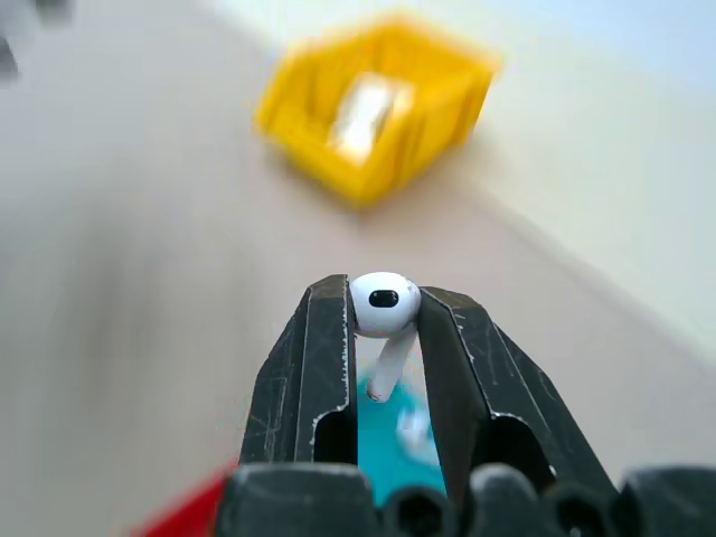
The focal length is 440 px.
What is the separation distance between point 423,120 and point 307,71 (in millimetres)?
99

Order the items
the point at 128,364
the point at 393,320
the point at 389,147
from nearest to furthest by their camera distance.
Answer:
the point at 393,320 < the point at 128,364 < the point at 389,147

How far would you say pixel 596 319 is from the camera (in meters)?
0.270

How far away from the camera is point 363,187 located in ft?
0.964

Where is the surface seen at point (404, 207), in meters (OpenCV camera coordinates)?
(0.038, -0.044, 0.314)

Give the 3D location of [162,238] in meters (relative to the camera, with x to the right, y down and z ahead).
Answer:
(-0.121, -0.019, 0.282)

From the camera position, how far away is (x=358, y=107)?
0.333 meters

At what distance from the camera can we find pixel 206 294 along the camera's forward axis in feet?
0.851

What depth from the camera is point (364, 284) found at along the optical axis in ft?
0.322

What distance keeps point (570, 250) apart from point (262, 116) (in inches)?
9.44

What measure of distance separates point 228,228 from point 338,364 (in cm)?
24.3

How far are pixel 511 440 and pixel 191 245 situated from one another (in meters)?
0.255

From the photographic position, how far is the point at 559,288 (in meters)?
0.284

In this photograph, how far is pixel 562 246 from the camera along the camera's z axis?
0.310m

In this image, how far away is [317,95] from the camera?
0.347 meters

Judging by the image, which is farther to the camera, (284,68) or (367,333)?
(284,68)

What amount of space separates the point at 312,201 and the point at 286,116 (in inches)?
2.61

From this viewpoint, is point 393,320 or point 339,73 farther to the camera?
point 339,73

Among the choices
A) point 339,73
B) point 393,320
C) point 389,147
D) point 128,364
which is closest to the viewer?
point 393,320

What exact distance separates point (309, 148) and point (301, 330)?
0.821 ft

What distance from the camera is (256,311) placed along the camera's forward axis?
0.255 m

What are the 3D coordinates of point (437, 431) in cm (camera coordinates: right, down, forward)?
(1.5, 2.8, 7.5)

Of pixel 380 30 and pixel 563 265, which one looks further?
pixel 380 30
